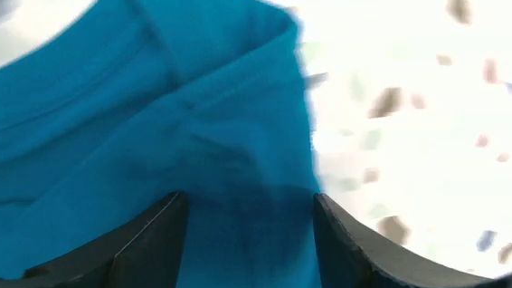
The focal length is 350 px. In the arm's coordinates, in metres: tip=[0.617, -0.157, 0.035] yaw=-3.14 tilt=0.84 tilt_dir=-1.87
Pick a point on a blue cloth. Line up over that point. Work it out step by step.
Blue cloth: pixel (170, 90)
Spot straight below the gripper: (247, 197)
Gap right in the picture ≈ -0.031 m
Gap up in the picture ≈ 0.044 m
Picture right, in the arm's axes = (cos(yaw), sin(yaw)) = (cos(-3.14), sin(-3.14)) = (-1.000, -0.002)
Picture up, in the arm's axes = (-sin(yaw), cos(yaw)) = (0.002, -1.000)
Move = gap right × picture right + gap up × picture up = -0.031 × (-1.000, -0.002) + 0.044 × (0.002, -1.000) = (0.031, -0.044) m
Target = tip + move = (0.617, -0.157) + (0.031, -0.044) = (0.648, -0.201) m
Length of the move = √(0.031² + (-0.044)²) = 0.054 m
Lined up to begin with (within 0.02 m)? 0.054 ≥ 0.02, so no
